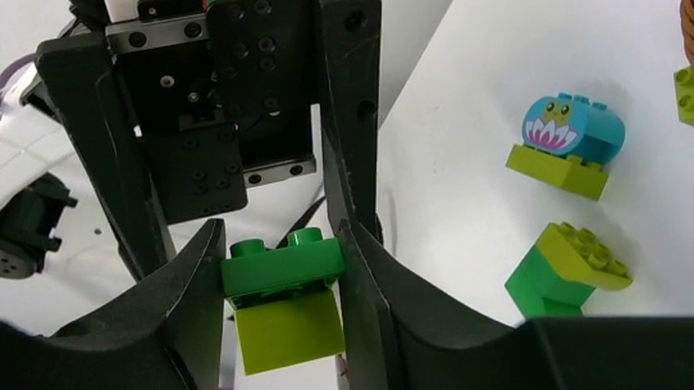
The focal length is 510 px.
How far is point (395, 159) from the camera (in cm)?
65.4
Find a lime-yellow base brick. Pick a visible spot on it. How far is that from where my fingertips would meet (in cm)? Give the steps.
Where the fingertips would meet: at (284, 231), depth ~ 14.9 cm
Lime-yellow base brick: at (540, 167), depth ~ 34.8 cm
Forward = object depth - fingertip depth = 34.8 - 14.9 = 19.9 cm
Right of the fingertips ~ 17.5 cm
Down from the fingertips ~ -1.5 cm
Straight-line distance = sqrt(forward**2 + right**2 + down**2) = sqrt(19.9**2 + 17.5**2 + (-1.5)**2) = 26.5 cm
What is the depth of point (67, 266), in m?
0.470
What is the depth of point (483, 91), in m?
0.499
